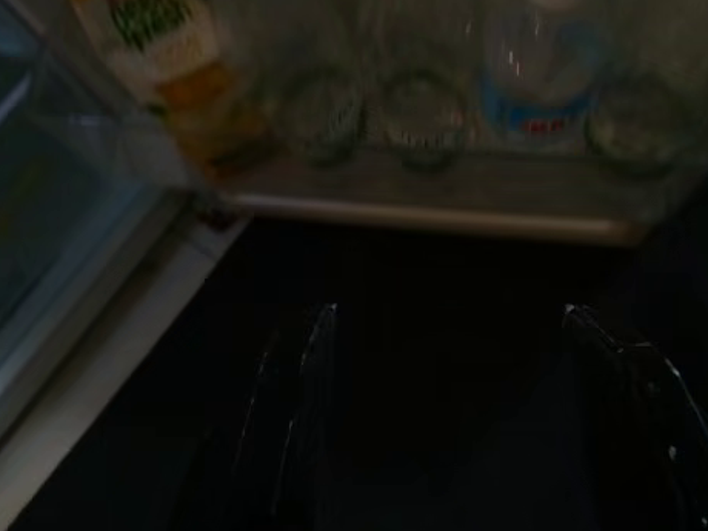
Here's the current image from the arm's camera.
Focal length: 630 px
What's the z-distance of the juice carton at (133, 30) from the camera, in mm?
Estimated at 317 millimeters.
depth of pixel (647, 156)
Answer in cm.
That's 32.8 centimeters.
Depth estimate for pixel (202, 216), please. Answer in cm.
About 80.0 centimeters.
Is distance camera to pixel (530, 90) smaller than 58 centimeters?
yes
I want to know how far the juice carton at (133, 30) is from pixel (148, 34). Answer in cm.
Approximately 0.7 centimeters.
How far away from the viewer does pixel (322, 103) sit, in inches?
Estimated at 14.0 inches.
